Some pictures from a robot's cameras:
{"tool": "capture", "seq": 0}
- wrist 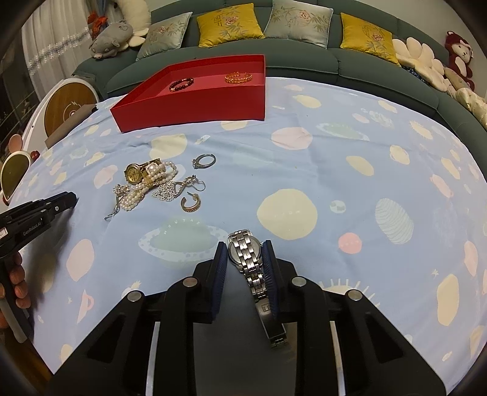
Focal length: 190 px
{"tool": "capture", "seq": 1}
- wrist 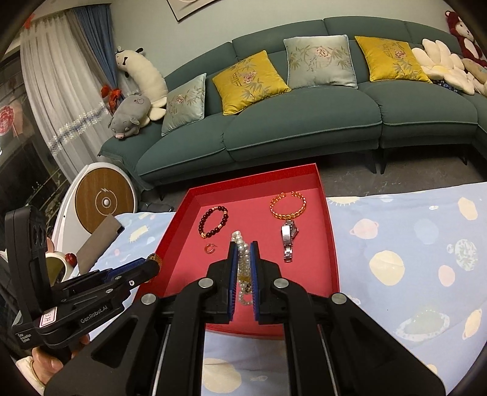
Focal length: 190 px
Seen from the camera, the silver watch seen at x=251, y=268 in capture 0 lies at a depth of 4.5 inches.
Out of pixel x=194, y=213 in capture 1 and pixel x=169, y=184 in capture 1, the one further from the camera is pixel x=169, y=184 in capture 1.
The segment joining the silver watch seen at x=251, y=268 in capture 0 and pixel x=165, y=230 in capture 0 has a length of 3.0 inches.
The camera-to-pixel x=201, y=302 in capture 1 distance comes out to 2.6 inches.
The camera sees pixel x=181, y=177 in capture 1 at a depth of 41.9 inches.
